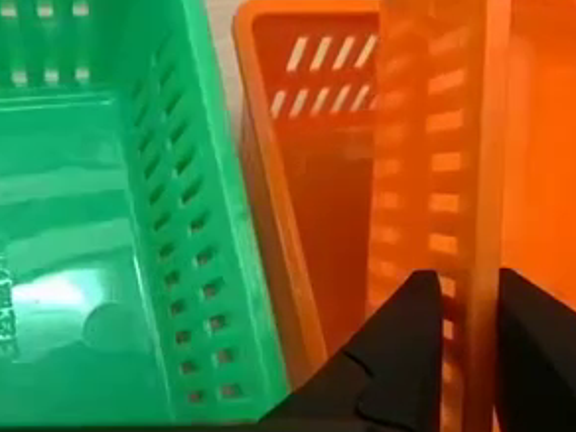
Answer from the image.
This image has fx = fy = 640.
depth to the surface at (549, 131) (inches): 6.5
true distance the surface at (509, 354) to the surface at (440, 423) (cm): 1.6
